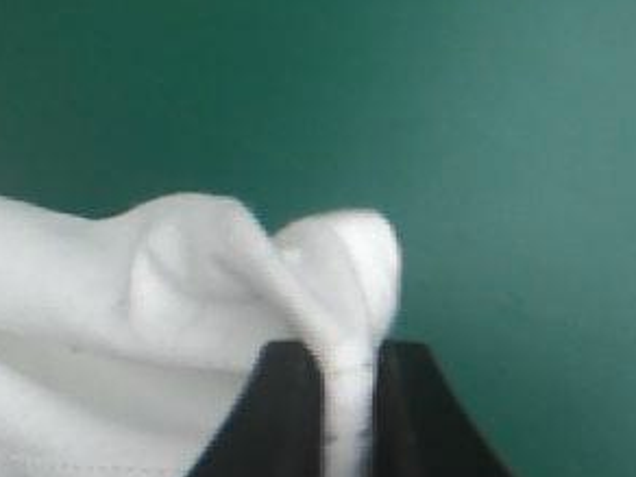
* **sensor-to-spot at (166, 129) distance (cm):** 31.7
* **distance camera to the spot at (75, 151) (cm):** 32.2
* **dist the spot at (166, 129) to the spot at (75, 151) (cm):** 2.9
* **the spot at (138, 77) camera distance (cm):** 31.9
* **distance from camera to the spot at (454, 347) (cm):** 30.0
